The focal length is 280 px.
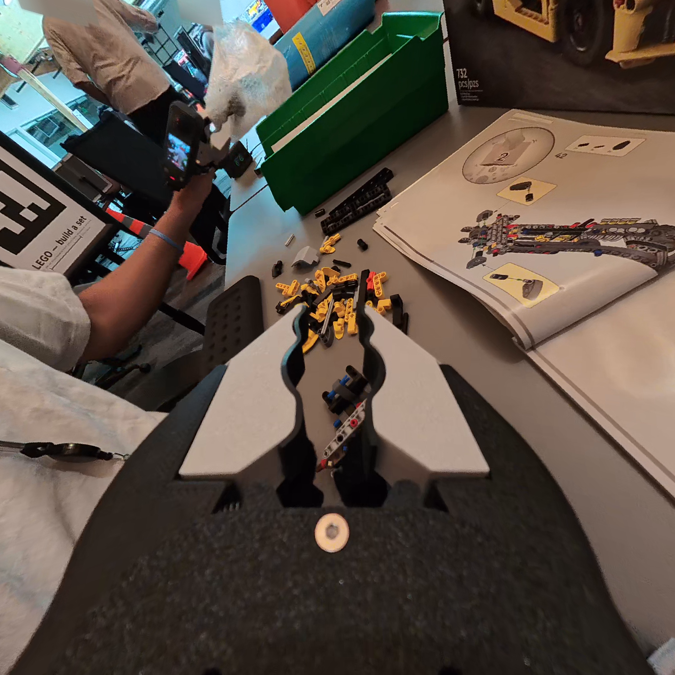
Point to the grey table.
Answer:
(456, 365)

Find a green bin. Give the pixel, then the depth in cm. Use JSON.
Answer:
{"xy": [365, 128], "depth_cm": 39.9}

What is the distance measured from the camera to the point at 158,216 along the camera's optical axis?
241.5cm

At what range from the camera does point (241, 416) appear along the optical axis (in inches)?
3.00

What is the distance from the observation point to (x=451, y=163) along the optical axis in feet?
1.138

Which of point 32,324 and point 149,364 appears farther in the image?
point 149,364

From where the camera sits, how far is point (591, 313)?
18.8 centimetres

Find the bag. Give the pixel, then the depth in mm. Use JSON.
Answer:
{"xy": [248, 73], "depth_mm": 502}

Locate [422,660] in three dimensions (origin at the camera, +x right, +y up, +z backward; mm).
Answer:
(11, -42, -37)

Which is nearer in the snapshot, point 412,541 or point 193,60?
point 412,541

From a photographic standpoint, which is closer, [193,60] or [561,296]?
[561,296]

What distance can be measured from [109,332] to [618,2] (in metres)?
0.742

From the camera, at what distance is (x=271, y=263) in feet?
1.498

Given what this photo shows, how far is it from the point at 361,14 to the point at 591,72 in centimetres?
97.2

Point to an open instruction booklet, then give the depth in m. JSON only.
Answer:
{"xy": [529, 226], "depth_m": 0.238}

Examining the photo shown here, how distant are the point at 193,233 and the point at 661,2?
138.8 cm

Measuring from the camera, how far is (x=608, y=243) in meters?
0.187

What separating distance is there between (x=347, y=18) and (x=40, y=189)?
0.958 meters

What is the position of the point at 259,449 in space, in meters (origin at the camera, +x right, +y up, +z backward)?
(-0.019, -0.027, -0.068)

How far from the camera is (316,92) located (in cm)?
51.5

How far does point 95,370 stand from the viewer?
2414 millimetres
